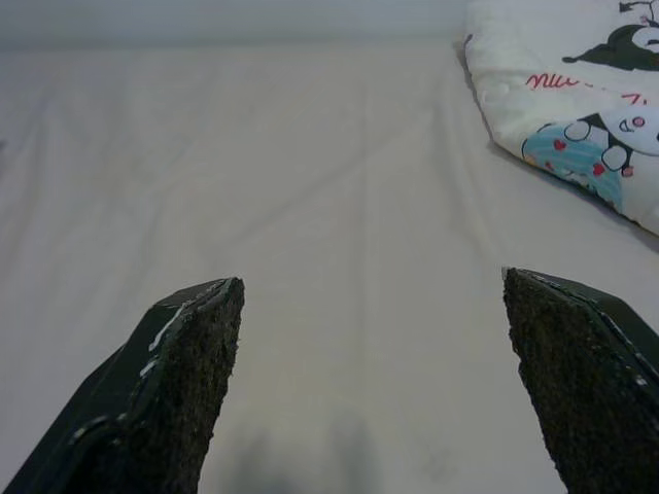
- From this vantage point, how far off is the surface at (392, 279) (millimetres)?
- 436 mm, roughly.
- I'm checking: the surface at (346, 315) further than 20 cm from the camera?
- yes
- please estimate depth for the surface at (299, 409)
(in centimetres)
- Maybe 35.9 cm.
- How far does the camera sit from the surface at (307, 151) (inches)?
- Roughly 23.1 in from the viewpoint.
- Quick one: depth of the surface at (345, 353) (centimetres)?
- I'd estimate 38.7 cm.
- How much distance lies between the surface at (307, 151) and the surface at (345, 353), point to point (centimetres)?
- The distance is about 31.0 cm.
